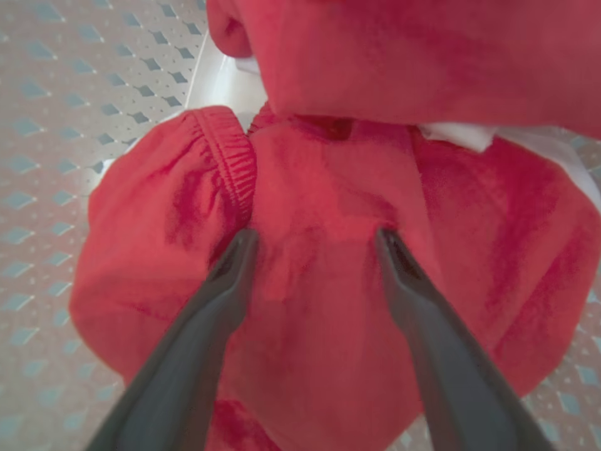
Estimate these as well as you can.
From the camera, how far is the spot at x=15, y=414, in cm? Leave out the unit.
10.9
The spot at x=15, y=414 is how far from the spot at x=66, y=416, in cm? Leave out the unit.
1.6
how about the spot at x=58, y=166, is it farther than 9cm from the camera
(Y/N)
Y.
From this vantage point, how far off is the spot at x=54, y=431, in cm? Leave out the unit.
11.3
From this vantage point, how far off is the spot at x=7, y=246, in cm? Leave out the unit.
11.8
